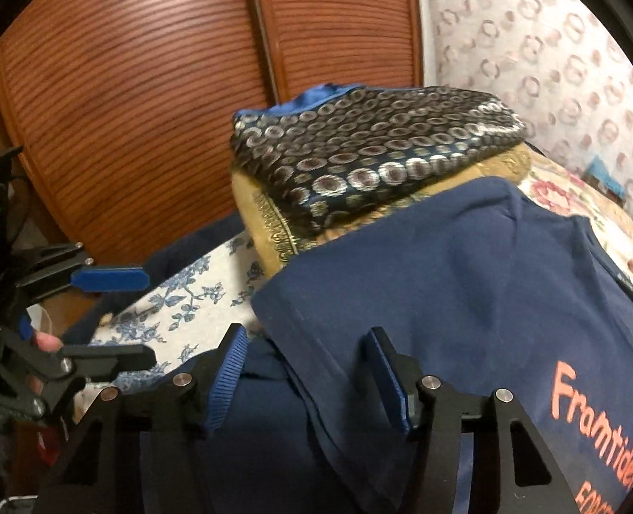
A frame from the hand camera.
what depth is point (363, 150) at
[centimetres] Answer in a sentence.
In this image, the depth of point (363, 150) is roughly 17.2 centimetres.

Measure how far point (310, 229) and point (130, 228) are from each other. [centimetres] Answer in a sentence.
Going straight from point (310, 229) to point (130, 228) covers 65.8 centimetres.

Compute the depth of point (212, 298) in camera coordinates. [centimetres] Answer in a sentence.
The camera's distance to point (212, 298) comes out to 20.0 centimetres.

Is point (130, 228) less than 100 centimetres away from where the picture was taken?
yep

